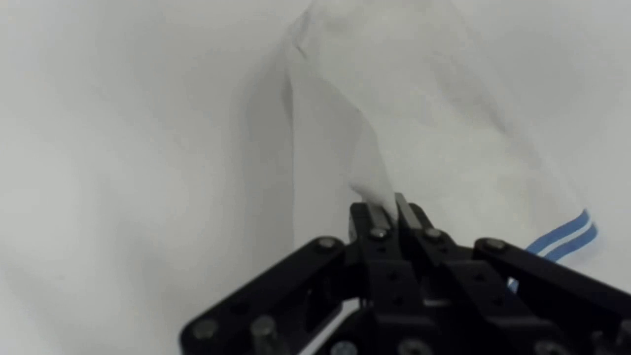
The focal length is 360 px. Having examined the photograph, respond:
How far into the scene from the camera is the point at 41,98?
0.716 feet

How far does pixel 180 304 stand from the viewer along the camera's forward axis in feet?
0.774

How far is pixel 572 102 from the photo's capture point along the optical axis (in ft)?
0.908

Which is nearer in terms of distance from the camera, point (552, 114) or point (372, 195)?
point (372, 195)

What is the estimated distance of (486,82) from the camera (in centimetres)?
25.5

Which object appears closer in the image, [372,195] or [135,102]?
[372,195]

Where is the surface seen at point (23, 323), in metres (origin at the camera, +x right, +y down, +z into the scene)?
(-0.176, 0.088, 0.219)

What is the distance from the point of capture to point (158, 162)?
233mm

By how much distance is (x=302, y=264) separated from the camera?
10.9 centimetres

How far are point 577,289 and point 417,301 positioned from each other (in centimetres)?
4.9

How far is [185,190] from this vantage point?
0.775ft

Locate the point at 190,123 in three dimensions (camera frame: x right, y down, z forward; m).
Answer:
(-0.082, -0.036, 0.237)

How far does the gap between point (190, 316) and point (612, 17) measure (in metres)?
0.381

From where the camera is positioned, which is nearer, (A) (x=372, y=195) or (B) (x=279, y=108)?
(A) (x=372, y=195)

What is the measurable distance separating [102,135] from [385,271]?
204 mm

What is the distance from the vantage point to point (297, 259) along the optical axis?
0.113m

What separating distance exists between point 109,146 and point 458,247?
21.0 cm

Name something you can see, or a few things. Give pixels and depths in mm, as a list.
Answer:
- cloth (443, 153): 257 mm
